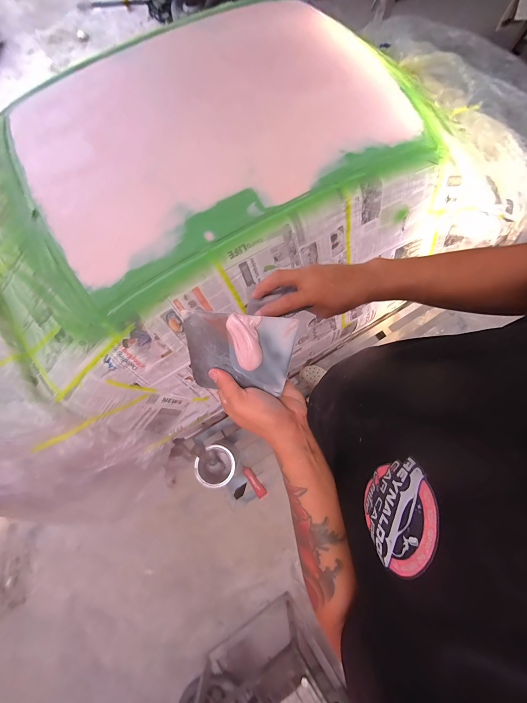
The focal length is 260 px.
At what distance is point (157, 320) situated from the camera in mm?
823

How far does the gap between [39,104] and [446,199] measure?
158.3 centimetres

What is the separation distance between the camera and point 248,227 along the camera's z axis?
82.9 centimetres

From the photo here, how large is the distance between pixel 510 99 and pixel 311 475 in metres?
2.658

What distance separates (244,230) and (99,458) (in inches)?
38.67

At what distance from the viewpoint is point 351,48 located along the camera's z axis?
101.7cm

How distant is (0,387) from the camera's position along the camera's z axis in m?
0.874

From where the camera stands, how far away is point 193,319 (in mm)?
311

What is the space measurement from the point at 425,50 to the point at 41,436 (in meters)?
2.787

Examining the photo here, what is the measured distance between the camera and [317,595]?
0.270 m

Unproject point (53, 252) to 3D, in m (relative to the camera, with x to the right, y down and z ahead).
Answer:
(-0.679, -0.318, 0.846)

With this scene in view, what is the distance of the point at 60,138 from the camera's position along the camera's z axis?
0.906 metres

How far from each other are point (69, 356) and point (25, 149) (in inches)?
29.79

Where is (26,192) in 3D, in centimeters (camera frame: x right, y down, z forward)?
(-81.8, -55.0, 90.5)

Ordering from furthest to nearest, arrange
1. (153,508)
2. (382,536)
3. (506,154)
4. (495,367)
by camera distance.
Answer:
1. (153,508)
2. (506,154)
3. (495,367)
4. (382,536)

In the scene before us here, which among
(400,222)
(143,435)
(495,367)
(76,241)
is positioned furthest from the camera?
(143,435)

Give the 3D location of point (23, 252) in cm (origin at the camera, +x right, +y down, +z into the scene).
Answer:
(-82.8, -34.1, 90.3)

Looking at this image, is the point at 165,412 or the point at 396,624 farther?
the point at 165,412

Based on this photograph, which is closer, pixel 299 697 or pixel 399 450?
pixel 399 450

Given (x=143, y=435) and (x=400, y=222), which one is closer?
(x=400, y=222)

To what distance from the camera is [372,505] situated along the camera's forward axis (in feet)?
0.754

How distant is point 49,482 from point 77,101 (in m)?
1.415

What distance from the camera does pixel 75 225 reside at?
860 millimetres
